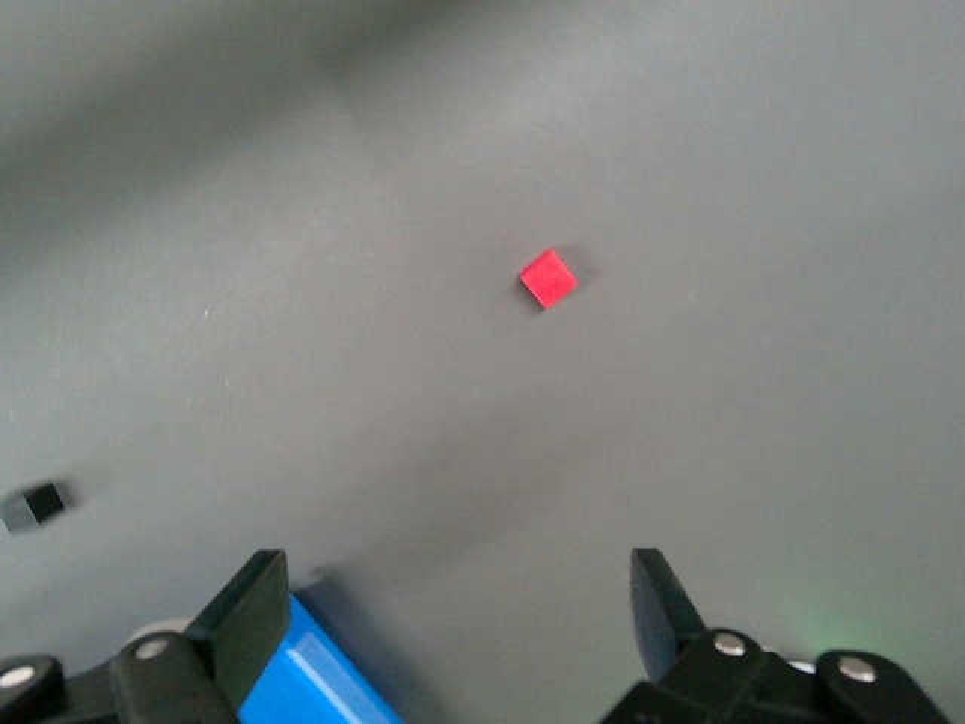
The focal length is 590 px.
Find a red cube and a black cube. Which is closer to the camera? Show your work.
Red cube: at (546, 276), depth ≈ 52.0 cm
Black cube: at (36, 504), depth ≈ 59.9 cm
Compare the depths: 52.0 < 59.9
Closer: red cube
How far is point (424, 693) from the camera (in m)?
0.655
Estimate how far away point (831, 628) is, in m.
0.625
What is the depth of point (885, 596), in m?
0.614
